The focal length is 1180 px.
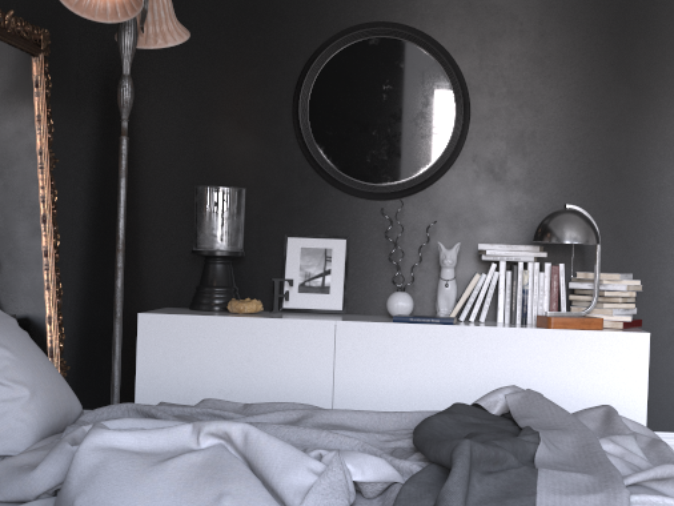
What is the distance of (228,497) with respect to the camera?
97.9 inches

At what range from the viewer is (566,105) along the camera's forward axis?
608cm

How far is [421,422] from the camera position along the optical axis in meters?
3.36

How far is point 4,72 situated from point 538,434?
10.2 feet

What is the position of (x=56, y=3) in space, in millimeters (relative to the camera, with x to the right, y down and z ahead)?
(-1367, -1226, 5987)

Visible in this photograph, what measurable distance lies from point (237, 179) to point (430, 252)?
1.08m

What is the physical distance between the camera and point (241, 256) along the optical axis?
6.03m

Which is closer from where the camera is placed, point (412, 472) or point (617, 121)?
point (412, 472)

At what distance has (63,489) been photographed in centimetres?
264

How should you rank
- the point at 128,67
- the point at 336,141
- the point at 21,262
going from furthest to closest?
the point at 336,141, the point at 21,262, the point at 128,67

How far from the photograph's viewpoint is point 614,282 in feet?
18.7

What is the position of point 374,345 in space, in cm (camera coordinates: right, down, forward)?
(18, 43, 552)

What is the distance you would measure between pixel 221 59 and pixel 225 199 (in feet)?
2.62

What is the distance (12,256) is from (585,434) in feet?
9.33

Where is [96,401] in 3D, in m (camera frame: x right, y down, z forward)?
(-1.25, 0.78, 6.32)

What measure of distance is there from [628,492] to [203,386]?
3.31 m

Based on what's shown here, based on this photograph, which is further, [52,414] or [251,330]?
[251,330]

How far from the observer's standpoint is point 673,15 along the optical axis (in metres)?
6.03

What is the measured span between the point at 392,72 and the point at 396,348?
151 centimetres

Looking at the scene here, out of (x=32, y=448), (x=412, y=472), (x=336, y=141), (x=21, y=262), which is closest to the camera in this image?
(x=412, y=472)

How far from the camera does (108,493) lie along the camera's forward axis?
2.53m

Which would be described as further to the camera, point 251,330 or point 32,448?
point 251,330

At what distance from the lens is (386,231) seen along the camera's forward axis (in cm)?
579
